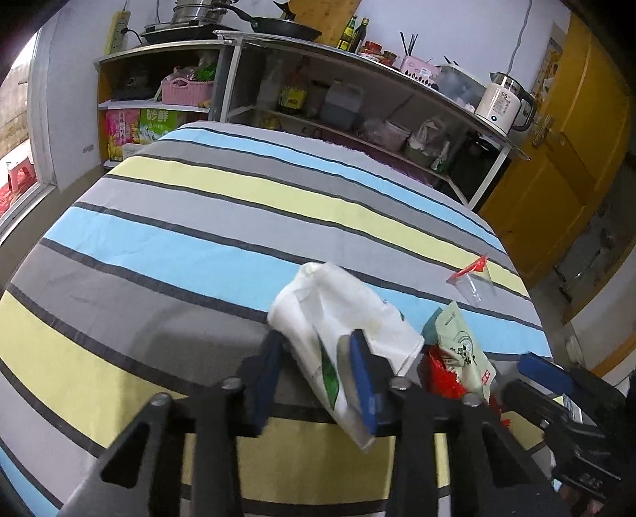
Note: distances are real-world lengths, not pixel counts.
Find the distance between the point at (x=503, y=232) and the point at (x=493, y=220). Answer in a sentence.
The distance separating the point at (x=503, y=232) and the point at (x=493, y=220) is roughly 10.4 centimetres.
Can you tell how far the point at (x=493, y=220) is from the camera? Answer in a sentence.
The depth of the point at (x=493, y=220) is 88.0 centimetres.
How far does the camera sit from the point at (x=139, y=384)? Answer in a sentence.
The point at (x=139, y=384) lies at roughly 8.6 centimetres from the camera.
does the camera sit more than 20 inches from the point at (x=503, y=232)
Yes
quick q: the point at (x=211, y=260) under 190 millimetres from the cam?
Yes
